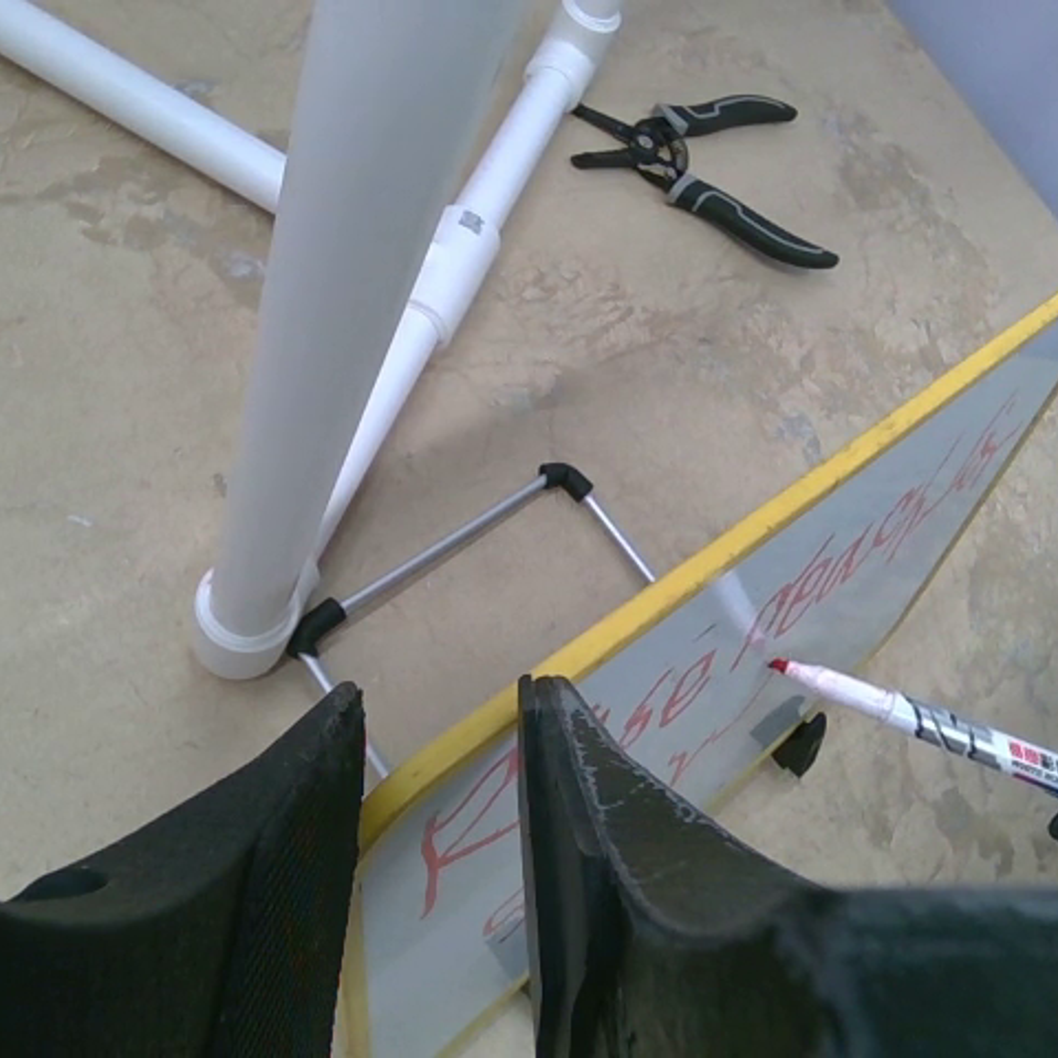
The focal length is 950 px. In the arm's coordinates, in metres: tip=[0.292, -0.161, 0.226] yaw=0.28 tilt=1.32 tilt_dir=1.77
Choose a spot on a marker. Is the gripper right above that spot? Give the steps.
Marker: at (935, 726)
Spot straight below the gripper: (453, 694)
Gap right in the image ≈ 0.149 m
Gap up in the image ≈ 0.023 m (measured in the arm's xy plane; from this camera angle, the point appears below the landing spot)
Image right, in the arm's axes = (cos(yaw), sin(yaw)) = (cos(0.28), sin(0.28)) = (0.961, 0.276)
Image up, in the arm's axes = (-sin(yaw), cos(yaw)) = (-0.276, 0.961)
Move = gap right × image right + gap up × image up = 0.149 × (0.961, 0.276) + 0.023 × (-0.276, 0.961) = (0.137, 0.063) m
Goal = tip + move = (0.292, -0.161) + (0.137, 0.063) = (0.429, -0.098) m
Length of the move = √(0.137² + 0.063²) = 0.151 m
Lined up (within 0.02 m)? 0.151 ≥ 0.02, so no
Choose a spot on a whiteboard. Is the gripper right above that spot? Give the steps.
Whiteboard: at (430, 869)
Spot straight below the gripper: (453, 694)
Gap right in the image ≈ 0.007 m (measured in the arm's xy plane; from this camera angle, the point appears left of the landing spot)
Gap up in the image ≈ -0.023 m
Image right, in the arm's axes = (cos(yaw), sin(yaw)) = (cos(0.28), sin(0.28)) = (0.961, 0.276)
Image up, in the arm's axes = (-sin(yaw), cos(yaw)) = (-0.276, 0.961)
Move = gap right × image right + gap up × image up = 0.007 × (0.961, 0.276) + (-0.023) × (-0.276, 0.961) = (0.013, -0.020) m
Goal = tip + move = (0.292, -0.161) + (0.013, -0.020) = (0.305, -0.181) m
Length of the move = √(0.013² + (-0.020)²) = 0.024 m
Lined up (within 0.02 m)? 0.024 ≥ 0.02, so no
